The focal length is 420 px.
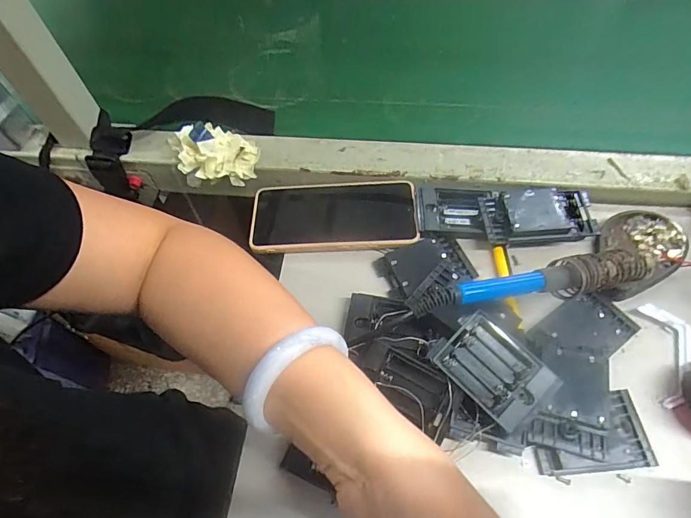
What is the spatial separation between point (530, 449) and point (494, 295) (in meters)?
0.128

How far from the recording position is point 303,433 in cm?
21.9

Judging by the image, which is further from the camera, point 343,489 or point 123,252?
point 123,252

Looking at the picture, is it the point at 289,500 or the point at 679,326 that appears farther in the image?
the point at 679,326

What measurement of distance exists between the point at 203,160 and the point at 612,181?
41.3 cm

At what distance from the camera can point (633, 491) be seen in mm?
295

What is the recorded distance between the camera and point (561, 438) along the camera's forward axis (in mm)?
300

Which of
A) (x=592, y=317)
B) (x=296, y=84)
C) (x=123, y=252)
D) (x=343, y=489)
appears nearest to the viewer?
(x=343, y=489)

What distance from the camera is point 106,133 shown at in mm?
469

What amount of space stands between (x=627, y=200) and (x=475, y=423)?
0.282m

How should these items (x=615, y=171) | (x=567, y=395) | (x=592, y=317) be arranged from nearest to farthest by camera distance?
(x=567, y=395) → (x=592, y=317) → (x=615, y=171)

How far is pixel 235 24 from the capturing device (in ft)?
2.061

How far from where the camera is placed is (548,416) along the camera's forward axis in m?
0.302

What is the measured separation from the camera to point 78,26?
2.675 ft

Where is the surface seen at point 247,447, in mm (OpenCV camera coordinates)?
(-74, 141, 319)

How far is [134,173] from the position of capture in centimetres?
47.9

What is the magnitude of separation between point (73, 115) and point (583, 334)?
0.525m

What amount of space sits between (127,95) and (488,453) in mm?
559

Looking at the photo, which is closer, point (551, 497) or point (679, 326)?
point (551, 497)

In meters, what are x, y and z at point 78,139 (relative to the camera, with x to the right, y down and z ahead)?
(-0.290, -0.130, 0.463)

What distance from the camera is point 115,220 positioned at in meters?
0.278

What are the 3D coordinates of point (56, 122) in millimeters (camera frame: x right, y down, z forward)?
(-304, -143, 449)

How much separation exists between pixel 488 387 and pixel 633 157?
0.296 metres
